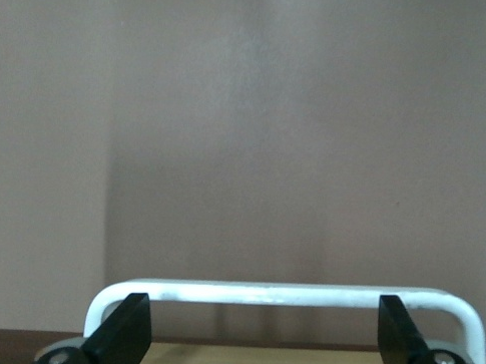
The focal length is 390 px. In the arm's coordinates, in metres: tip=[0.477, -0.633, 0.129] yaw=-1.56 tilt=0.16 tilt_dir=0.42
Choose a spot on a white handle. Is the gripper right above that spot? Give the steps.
White handle: pixel (161, 290)
Spot straight below the gripper: (288, 259)
Error right in the image ≈ -0.049 m
Error up in the image ≈ 0.009 m (as if seen from straight overhead; perspective puts the point's pixel below the landing spot)
Image right, in the arm's axes = (cos(yaw), sin(yaw)) = (cos(-1.56), sin(-1.56)) = (0.011, -1.000)
Image up, in the arm's axes = (-sin(yaw), cos(yaw)) = (1.000, 0.011)
Move = error right × image right + error up × image up = -0.049 × (0.011, -1.000) + 0.009 × (1.000, 0.011) = (0.008, 0.049) m
New position = tip + move = (0.477, -0.633) + (0.008, 0.049) = (0.485, -0.584) m
Distance to move = √(0.008² + 0.049²) = 0.050 m
Lined up (within 0.02 m)? 0.050 ≥ 0.02, so no
